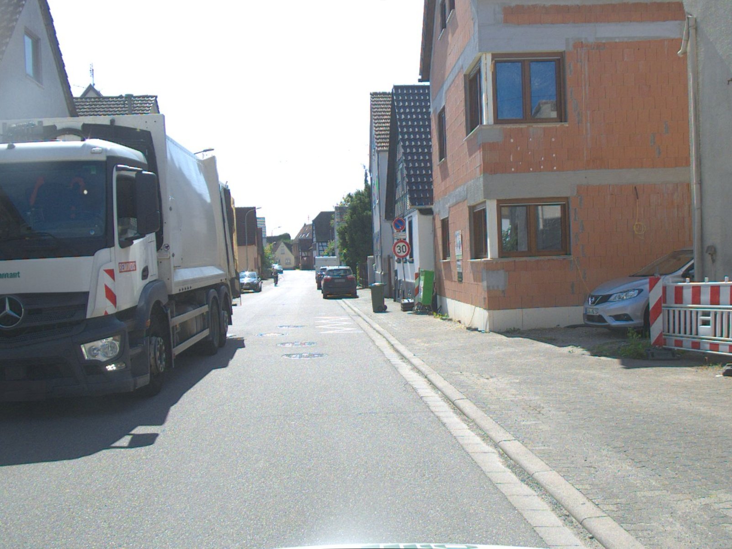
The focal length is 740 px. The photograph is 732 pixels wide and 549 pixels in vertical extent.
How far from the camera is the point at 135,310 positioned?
8.76 meters

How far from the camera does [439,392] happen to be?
927 centimetres

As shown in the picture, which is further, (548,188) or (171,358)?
(548,188)

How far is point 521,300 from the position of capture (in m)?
15.8

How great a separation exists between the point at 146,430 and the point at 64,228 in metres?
2.57

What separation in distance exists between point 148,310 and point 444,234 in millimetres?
13871

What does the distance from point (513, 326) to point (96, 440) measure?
10547 mm

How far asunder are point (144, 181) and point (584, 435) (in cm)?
611

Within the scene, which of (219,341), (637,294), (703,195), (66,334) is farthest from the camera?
(219,341)

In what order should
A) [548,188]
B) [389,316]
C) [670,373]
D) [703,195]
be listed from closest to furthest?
[670,373] → [703,195] → [548,188] → [389,316]

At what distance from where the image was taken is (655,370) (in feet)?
31.6

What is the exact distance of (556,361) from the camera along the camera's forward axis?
11.0 metres

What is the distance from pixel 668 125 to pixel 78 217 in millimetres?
12215

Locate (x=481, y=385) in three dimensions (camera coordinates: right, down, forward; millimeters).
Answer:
(1485, 1349, 9420)

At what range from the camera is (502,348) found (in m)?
12.8

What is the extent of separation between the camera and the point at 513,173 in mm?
15725

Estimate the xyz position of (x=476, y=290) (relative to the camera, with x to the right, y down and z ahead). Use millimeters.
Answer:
(2546, 353, 17018)

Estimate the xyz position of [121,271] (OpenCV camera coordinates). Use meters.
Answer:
(-2.78, -0.03, 8.47)

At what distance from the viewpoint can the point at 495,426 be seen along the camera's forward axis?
706cm

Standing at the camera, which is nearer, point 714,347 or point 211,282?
point 714,347

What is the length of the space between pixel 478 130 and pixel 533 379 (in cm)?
764

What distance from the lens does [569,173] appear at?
51.8 ft

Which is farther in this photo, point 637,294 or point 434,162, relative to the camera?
point 434,162
